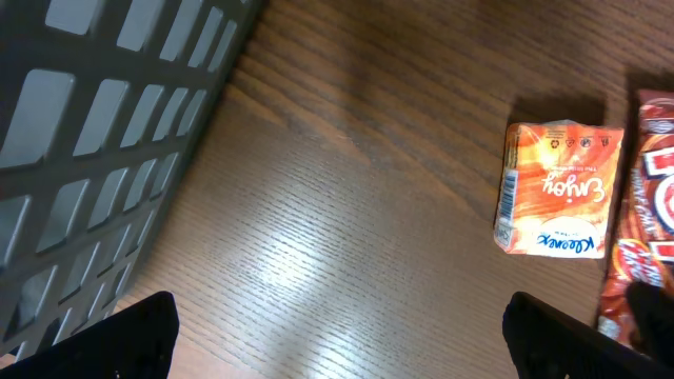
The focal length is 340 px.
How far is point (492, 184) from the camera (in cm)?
21.6
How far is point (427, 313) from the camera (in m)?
0.23
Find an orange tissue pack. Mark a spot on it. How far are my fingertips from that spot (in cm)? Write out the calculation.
Where the fingertips would meet: at (335, 311), depth ≈ 9.5 cm
Orange tissue pack: at (562, 153), depth ≈ 18.5 cm
Ahead = object depth - fingertip depth = 18.5 - 9.5 = 9.0 cm
Right of the fingertips ≈ 12.3 cm
Down from the fingertips ≈ -5.4 cm
Total distance = sqrt(ahead^2 + right^2 + down^2) = sqrt(9.0^2 + 12.3^2 + (-5.4)^2) = 16.2 cm
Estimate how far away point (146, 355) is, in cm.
8.3
